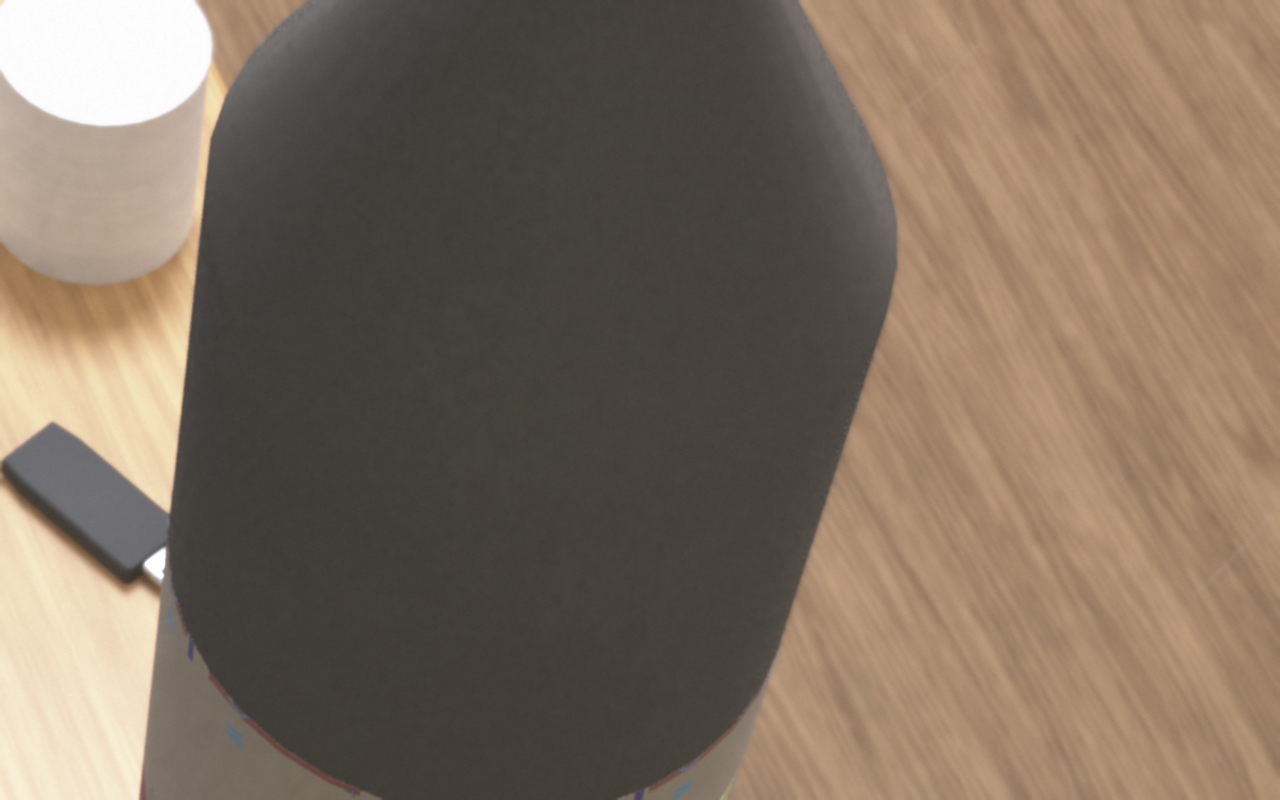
pixel (217, 20) depth = 80.3 inches.
viewer distance to the plug at (90, 502) = 30.2 inches.
the plug at (90, 502)–the cylinder at (100, 133) distance = 2.6 inches.
depth reading for pixel (140, 698) = 29.6 inches.
pixel (223, 71) distance from lens = 79.6 inches.
more distant of pixel (1187, 157) / the cylinder at (100, 133) = Pixel (1187, 157).
deeper of pixel (184, 189) and pixel (157, 776) = Pixel (184, 189).
depth of pixel (288, 265) = 20.0 inches.
